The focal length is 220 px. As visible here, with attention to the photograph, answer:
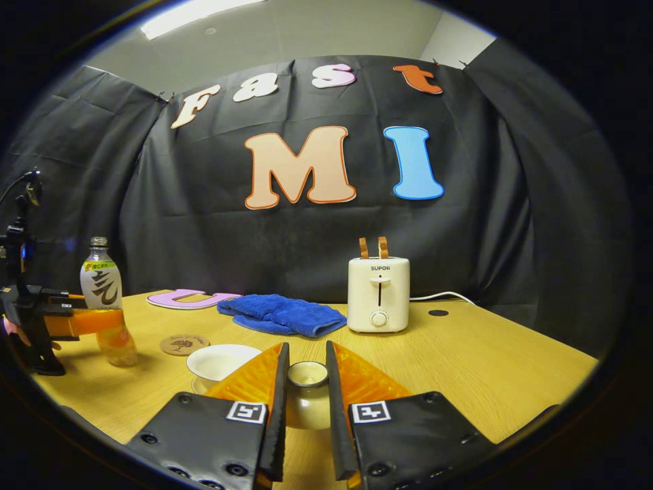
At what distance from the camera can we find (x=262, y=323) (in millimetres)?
454

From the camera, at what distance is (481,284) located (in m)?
0.583

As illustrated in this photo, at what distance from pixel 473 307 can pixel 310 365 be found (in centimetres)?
61.8

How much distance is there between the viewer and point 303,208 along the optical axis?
70.3 cm

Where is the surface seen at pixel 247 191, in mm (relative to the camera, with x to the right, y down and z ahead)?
(-287, -224, 735)

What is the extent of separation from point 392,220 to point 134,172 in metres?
1.271

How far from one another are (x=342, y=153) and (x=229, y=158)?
443 mm

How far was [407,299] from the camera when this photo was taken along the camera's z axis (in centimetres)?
40.8

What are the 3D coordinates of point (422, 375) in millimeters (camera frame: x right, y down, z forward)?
(139, 203, 232)

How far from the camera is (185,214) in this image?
807mm

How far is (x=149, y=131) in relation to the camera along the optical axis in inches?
31.15

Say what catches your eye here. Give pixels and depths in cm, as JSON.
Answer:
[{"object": "teacup lid", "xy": [307, 393], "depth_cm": 9.5}, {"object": "open teacup", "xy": [219, 362], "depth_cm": 18.9}]

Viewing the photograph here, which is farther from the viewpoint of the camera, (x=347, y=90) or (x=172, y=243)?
(x=172, y=243)

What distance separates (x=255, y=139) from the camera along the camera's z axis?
0.697 m

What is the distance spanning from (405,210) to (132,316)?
0.902 m

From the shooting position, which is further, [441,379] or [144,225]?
[144,225]

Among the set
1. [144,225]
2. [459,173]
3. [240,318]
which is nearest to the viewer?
[240,318]

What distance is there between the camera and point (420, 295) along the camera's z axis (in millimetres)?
651
